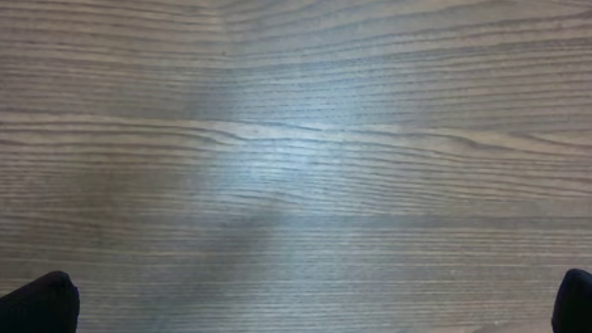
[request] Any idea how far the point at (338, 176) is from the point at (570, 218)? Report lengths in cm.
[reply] 21.8 centimetres
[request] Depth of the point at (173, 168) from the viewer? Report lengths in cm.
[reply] 31.8 centimetres
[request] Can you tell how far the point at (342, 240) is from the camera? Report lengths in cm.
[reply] 33.9 centimetres
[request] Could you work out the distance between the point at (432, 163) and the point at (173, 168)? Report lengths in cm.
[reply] 20.8 centimetres
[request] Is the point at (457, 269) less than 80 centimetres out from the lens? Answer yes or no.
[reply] yes
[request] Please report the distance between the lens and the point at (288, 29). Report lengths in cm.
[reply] 33.5 centimetres
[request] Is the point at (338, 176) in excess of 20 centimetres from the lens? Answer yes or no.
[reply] yes
